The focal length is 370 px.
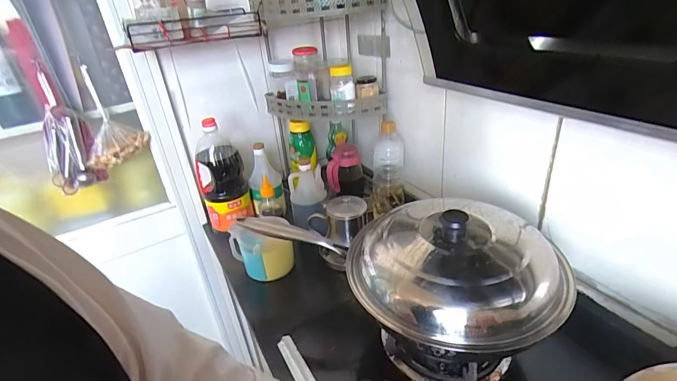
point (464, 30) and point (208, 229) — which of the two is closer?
point (464, 30)

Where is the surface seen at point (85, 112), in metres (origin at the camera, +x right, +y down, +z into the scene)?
(-0.580, -0.178, 0.853)

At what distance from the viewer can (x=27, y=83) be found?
785mm

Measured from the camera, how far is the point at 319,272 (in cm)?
99.6

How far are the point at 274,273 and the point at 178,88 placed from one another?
50.7cm

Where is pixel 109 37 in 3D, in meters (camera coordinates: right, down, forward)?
(-0.521, -0.348, 0.848)

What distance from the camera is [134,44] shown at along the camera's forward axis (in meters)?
0.704

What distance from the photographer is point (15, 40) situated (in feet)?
2.458

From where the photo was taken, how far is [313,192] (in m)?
0.860

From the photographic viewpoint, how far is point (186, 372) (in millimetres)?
332

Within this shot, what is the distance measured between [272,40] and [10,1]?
1.712ft

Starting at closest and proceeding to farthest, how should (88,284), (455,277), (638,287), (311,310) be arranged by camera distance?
1. (88,284)
2. (455,277)
3. (638,287)
4. (311,310)

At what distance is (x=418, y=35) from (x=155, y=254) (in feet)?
2.833

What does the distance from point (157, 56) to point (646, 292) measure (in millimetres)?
1017

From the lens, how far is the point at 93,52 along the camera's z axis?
2.733 ft

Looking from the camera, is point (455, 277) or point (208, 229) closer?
point (455, 277)

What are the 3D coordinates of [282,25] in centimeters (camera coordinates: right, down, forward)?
(-13.3, -39.6, 89.5)

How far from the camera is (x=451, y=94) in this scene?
0.755m

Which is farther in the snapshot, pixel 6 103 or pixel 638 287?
pixel 6 103

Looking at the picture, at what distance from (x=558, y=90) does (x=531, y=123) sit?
3.80 inches

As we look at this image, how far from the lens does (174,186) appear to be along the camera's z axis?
0.996 metres

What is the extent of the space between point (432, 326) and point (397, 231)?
21.6cm

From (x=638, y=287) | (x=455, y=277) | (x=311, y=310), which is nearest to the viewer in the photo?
(x=455, y=277)
